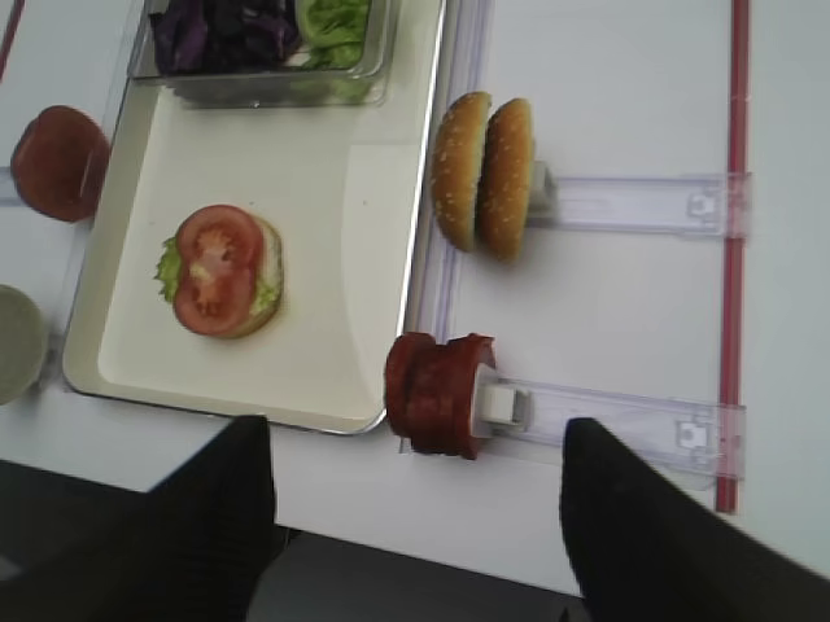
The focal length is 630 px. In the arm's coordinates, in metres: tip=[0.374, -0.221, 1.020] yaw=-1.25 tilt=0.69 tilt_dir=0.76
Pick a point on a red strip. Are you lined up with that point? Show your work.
Red strip: pixel (739, 83)
Where the gripper would land if lowered vertically: (567, 453)
Gap right in the image: about 0.111 m
Gap up in the image: about 0.214 m
Image right, in the arm's axes = (cos(yaw), sin(yaw)) = (cos(-1.25), sin(-1.25)) = (0.315, -0.949)
Image up, in the arm's axes = (-sin(yaw), cos(yaw)) = (0.949, 0.315)
Move = gap right * image right + gap up * image up = 0.111 * (0.315, -0.949) + 0.214 * (0.949, 0.315) = (0.238, -0.038) m
Target = tip + move = (0.374, -0.221) + (0.238, -0.038) = (0.612, -0.259) m
Length of the move = sqrt(0.238^2 + (-0.038)^2) = 0.241 m
Lined up (within 0.02 m)? 0.241 >= 0.02, so no
